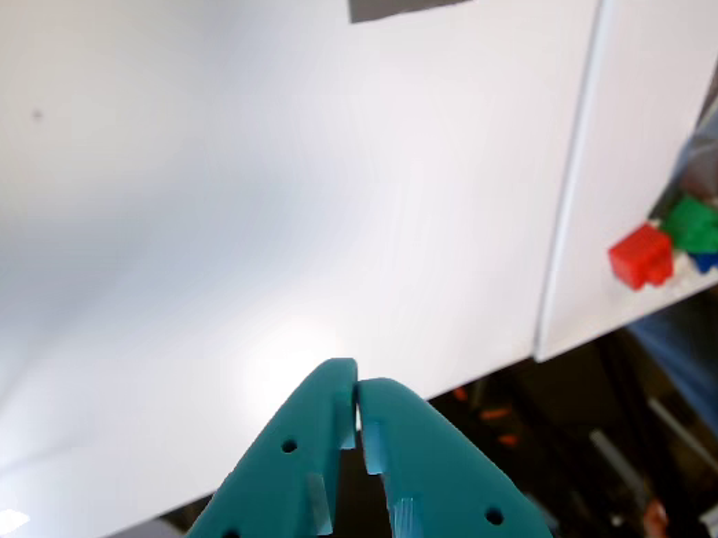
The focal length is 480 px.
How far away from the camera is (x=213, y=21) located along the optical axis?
0.501 feet

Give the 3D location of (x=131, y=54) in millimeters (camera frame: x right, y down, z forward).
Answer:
(-70, -66, 151)

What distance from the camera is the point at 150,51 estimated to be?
5.99 inches

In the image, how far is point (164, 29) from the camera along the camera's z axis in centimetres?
14.9

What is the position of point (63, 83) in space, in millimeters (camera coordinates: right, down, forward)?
(-89, -56, 149)

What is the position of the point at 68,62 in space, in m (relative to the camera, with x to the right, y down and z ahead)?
(-0.087, -0.062, 0.146)

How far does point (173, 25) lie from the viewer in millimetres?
150

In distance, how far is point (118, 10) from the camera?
14.2 centimetres

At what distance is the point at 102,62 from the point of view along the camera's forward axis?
149 millimetres

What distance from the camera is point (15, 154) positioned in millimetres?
157

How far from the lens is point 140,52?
0.15 metres

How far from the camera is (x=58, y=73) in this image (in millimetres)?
147
